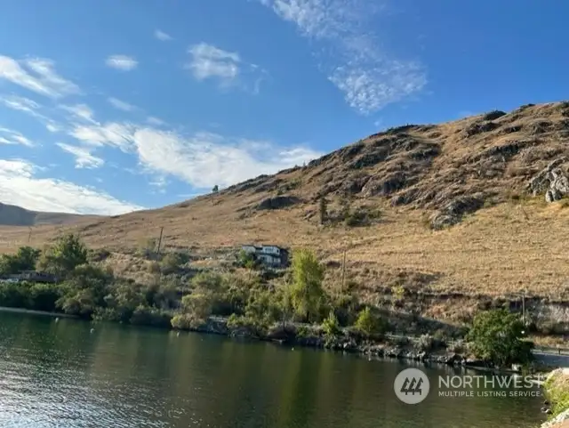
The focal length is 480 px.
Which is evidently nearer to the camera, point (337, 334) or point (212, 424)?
point (212, 424)

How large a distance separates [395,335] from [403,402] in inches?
1531

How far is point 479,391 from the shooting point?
145 feet

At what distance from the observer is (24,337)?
2295 inches

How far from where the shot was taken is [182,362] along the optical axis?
49.2 metres

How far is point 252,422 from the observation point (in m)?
29.8

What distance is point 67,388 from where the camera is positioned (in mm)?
35281

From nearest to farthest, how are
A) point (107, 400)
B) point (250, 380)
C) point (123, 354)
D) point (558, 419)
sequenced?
point (558, 419) → point (107, 400) → point (250, 380) → point (123, 354)

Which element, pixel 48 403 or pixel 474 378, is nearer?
pixel 48 403

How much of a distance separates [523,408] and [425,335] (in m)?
33.7

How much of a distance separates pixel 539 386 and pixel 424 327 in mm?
29573

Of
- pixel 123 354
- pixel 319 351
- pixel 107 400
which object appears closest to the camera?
pixel 107 400

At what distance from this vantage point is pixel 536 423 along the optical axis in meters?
32.5

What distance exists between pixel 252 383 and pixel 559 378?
88.2 ft

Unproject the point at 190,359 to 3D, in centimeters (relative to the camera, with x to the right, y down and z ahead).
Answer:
(-1021, 1577, 5216)

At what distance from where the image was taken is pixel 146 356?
5162cm

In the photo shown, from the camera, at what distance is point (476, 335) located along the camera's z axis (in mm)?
62188

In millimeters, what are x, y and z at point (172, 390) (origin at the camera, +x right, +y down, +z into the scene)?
(-8535, 13465, 36656)

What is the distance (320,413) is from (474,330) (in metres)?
36.8

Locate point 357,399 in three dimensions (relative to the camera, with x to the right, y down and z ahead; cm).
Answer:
(577, 1463, 3772)

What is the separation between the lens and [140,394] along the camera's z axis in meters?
34.6

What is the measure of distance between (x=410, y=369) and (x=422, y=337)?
13645 mm

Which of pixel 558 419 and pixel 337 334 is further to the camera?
pixel 337 334
